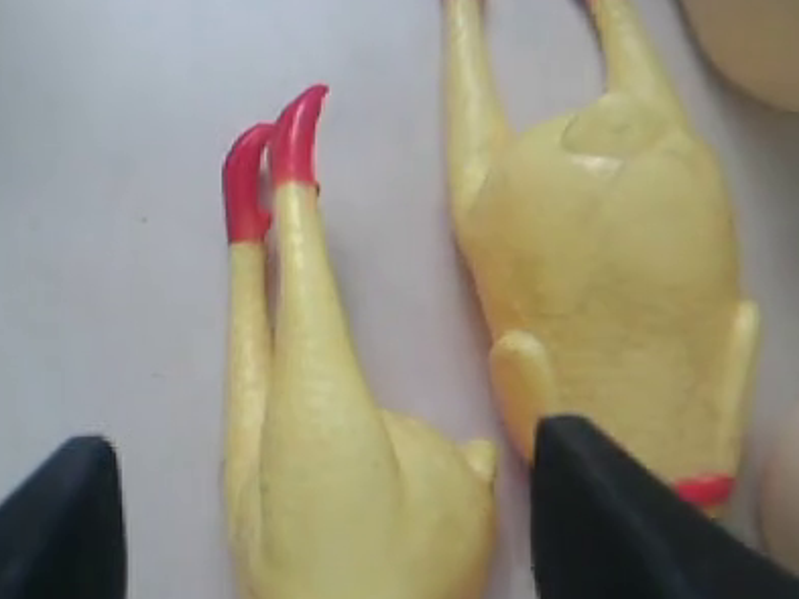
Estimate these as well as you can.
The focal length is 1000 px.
Query: Forward distance along the tool axis, fingertips to the rubber chicken near 590,218? Answer in cm.
Result: About 17.0 cm
Query: Relative to my gripper, is the rubber chicken near 590,218 on the left or the right?
Result: Right
